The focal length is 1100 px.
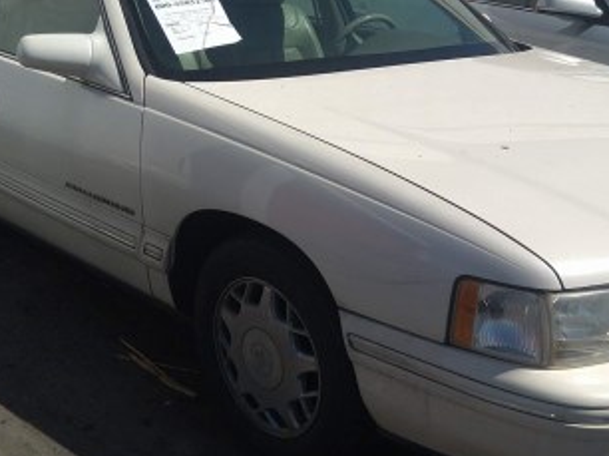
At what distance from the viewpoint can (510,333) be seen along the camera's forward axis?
8.23 feet

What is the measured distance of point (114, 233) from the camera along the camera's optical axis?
3659 millimetres

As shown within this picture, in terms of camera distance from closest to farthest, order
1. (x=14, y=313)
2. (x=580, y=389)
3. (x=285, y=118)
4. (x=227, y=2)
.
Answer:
(x=580, y=389) → (x=285, y=118) → (x=227, y=2) → (x=14, y=313)

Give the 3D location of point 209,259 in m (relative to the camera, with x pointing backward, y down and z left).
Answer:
(-3.32, 0.10, 0.28)

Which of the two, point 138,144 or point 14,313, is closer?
point 138,144

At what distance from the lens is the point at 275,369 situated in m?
3.19

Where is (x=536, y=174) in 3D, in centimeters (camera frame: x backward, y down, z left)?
(-281, -14, -60)

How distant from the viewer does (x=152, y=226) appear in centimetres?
347

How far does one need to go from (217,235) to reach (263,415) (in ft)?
1.83

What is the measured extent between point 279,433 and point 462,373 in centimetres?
87

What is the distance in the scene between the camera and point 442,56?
3.91 meters

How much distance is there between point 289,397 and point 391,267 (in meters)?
0.70

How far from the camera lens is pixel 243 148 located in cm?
310

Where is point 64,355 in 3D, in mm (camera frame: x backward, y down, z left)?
(-4156, 472, 883)

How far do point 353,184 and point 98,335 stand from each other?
1.86 meters

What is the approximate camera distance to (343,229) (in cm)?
279

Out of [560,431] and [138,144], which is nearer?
[560,431]

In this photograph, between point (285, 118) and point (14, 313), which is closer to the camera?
point (285, 118)

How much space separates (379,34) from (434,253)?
1566 mm

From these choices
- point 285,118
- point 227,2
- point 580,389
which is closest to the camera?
point 580,389

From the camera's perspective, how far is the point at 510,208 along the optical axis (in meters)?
2.63

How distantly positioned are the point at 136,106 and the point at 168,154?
234mm

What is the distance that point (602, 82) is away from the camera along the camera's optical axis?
3.79m
